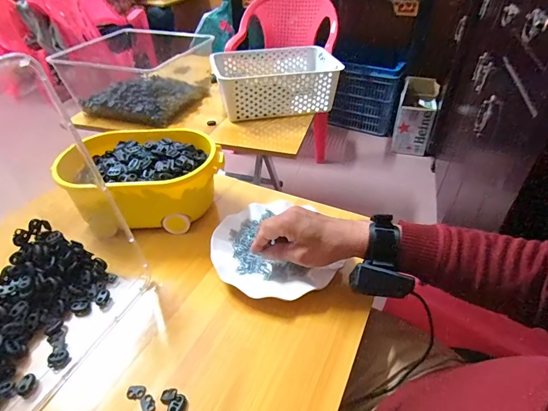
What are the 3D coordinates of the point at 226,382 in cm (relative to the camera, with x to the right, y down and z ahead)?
(-5.1, 19.0, 37.2)

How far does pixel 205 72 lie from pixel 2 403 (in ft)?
3.160

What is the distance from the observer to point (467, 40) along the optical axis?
1.273 metres

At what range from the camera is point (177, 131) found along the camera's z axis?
59.3 centimetres

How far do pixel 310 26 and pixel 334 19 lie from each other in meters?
0.154

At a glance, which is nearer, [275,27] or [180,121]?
[180,121]

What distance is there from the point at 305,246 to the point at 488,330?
244mm

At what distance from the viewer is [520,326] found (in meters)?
0.400

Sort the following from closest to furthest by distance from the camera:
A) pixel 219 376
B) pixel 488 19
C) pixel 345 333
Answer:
pixel 219 376, pixel 345 333, pixel 488 19

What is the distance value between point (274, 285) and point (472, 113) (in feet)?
4.898

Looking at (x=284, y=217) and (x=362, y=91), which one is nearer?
(x=284, y=217)

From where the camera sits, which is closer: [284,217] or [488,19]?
[284,217]

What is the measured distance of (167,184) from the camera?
487 mm

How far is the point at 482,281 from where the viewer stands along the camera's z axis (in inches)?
15.98

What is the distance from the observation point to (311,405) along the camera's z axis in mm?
371

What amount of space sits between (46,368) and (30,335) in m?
0.048

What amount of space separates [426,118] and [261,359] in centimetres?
148.7

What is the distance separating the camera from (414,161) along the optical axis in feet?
5.386

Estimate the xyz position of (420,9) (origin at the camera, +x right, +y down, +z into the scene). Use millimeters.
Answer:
(628, -844, 1493)

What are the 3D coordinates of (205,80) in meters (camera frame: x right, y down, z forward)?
(-0.204, -0.375, 1.038)

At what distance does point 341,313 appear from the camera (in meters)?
0.426

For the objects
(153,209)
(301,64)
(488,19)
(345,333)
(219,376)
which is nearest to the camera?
(219,376)

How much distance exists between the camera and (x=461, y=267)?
0.414 meters
